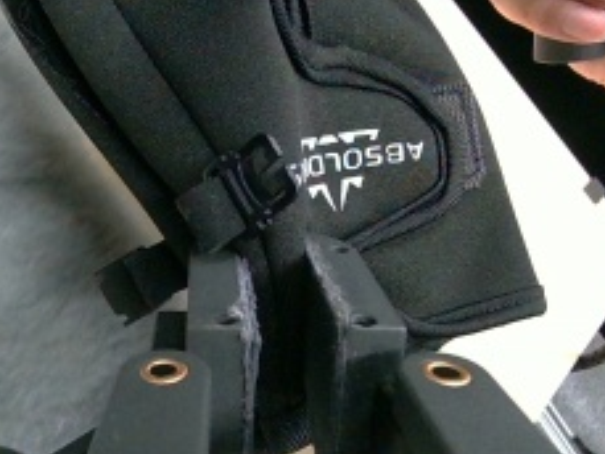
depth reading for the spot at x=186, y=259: 10.1 cm
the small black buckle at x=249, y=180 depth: 9.5 cm
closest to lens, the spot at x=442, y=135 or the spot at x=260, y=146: the spot at x=260, y=146
